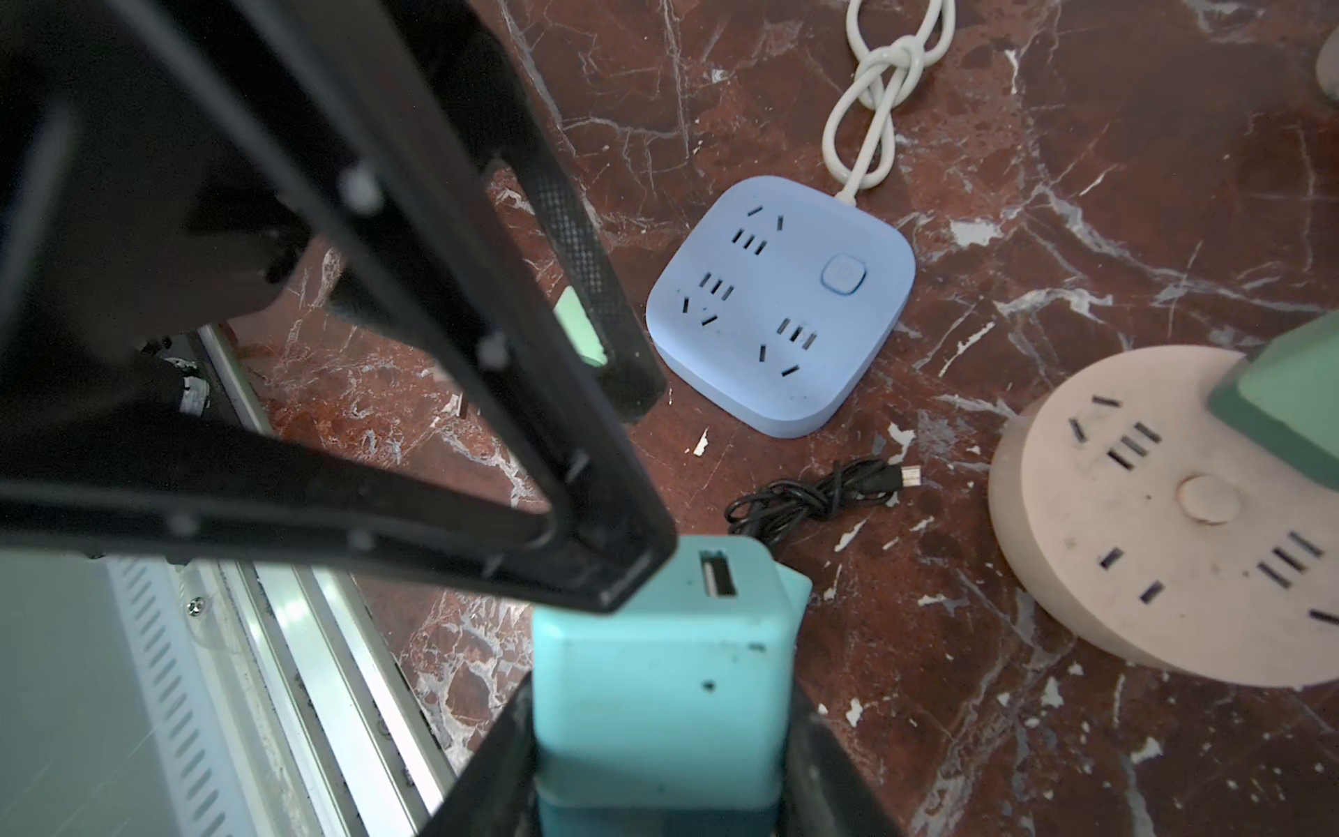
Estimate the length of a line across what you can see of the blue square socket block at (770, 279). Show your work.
True size ~ 9.9 cm
Edge pixels: (695, 227), (876, 353)
Size in pixels = sqrt((876 - 695)**2 + (353 - 227)**2) = 221 px
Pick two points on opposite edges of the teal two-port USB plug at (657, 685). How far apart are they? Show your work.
True size ~ 3.8 cm
Edge pixels: (532, 684), (791, 688)
Size in pixels = sqrt((791 - 532)**2 + (688 - 684)**2) = 259 px
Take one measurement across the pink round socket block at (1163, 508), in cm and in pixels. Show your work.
True size ~ 9.9 cm
Edge pixels: (1163, 346), (1163, 669)
Size in pixels = 669 - 346 = 323 px
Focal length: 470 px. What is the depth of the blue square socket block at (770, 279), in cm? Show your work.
Depth = focal length * true size / size in pixels = 470 * 9.9 / 221 = 21.1 cm
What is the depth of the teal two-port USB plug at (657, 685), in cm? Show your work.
Depth = focal length * true size / size in pixels = 470 * 3.8 / 259 = 6.9 cm
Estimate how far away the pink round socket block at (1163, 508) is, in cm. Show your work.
Depth = focal length * true size / size in pixels = 470 * 9.9 / 323 = 14.4 cm
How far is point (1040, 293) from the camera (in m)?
0.207
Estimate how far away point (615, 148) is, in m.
0.295
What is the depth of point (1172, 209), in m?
0.202
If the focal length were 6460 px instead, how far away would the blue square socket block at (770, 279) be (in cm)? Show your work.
Depth = focal length * true size / size in pixels = 6460 * 9.9 / 221 = 289.4 cm
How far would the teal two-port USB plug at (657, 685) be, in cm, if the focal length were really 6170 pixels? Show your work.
Depth = focal length * true size / size in pixels = 6170 * 3.8 / 259 = 90.5 cm
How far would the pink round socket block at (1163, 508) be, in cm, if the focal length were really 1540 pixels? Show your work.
Depth = focal length * true size / size in pixels = 1540 * 9.9 / 323 = 47.2 cm
